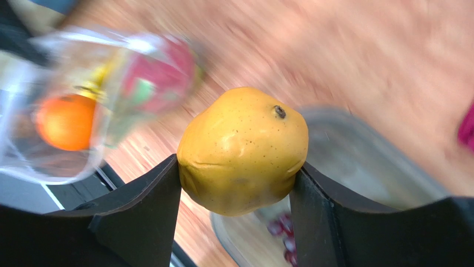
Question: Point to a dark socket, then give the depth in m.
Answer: I can't spot any dark socket.

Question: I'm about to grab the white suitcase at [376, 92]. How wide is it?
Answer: This photo doesn't show any white suitcase.

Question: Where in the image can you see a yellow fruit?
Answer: [241, 147]

